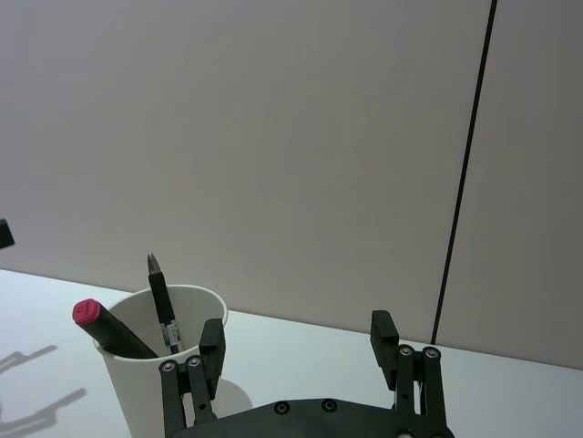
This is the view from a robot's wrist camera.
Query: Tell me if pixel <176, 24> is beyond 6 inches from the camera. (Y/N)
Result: Y
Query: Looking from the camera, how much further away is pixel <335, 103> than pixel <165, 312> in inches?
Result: 2.7
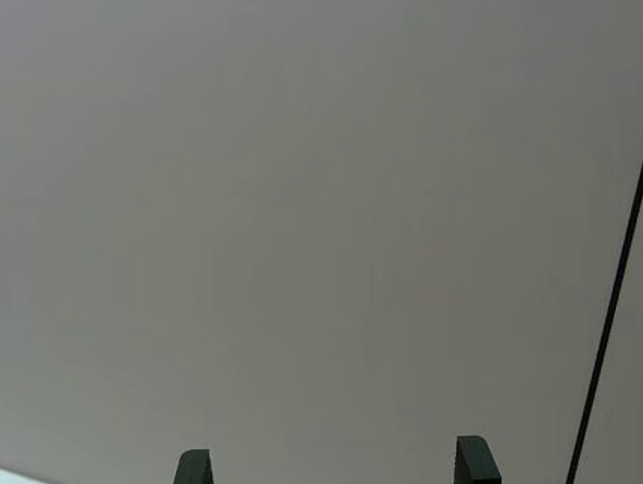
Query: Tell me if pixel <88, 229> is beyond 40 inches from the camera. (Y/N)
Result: N
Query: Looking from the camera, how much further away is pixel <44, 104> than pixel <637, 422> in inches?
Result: 3.2
